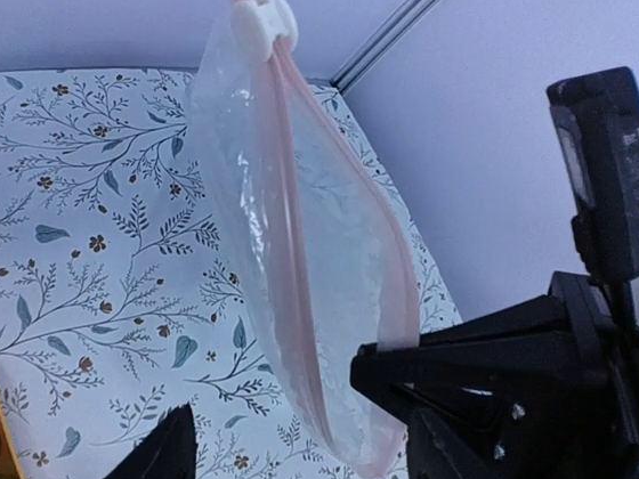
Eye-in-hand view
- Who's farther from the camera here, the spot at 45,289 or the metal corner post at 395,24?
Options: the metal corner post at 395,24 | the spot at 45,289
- the metal corner post at 395,24
